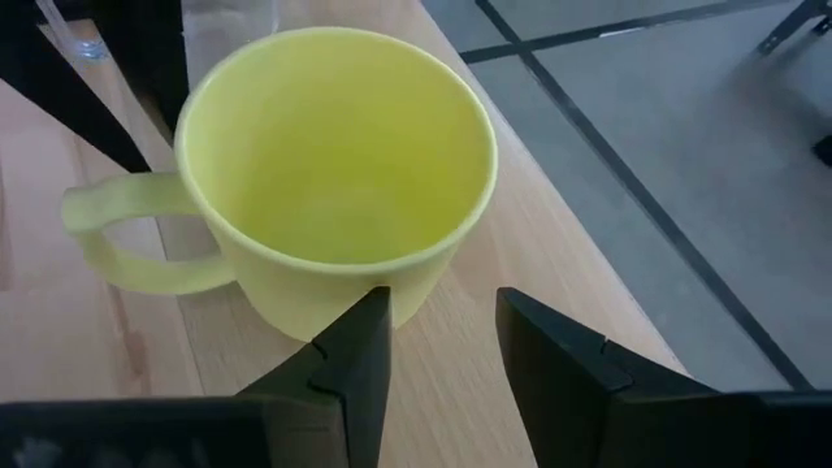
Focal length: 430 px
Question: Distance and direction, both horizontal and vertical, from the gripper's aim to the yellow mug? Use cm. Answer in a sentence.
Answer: The in-plane displacement between the gripper axis and the yellow mug amounts to 4.3 centimetres to the left and 1.5 centimetres up.

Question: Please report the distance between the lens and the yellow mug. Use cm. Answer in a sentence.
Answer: In camera coordinates, the yellow mug has a depth of 17.5 centimetres.

